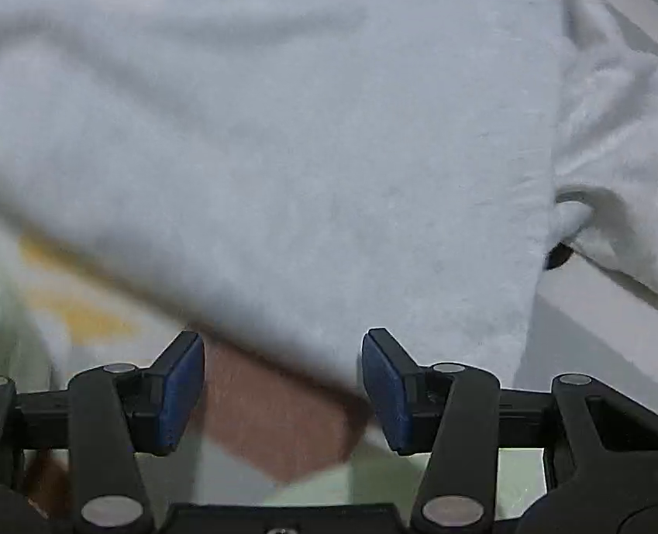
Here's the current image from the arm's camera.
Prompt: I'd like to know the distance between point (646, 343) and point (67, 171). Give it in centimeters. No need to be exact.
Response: Somewhere around 25 cm.

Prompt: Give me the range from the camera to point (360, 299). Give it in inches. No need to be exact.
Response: Roughly 7 in from the viewpoint.

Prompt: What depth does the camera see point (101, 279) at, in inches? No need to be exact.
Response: I'd say 7 in.

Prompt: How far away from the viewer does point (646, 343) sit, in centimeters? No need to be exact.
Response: Somewhere near 24 cm.

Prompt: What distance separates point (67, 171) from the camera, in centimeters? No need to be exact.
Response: Approximately 17 cm.

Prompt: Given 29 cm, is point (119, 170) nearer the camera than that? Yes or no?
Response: yes

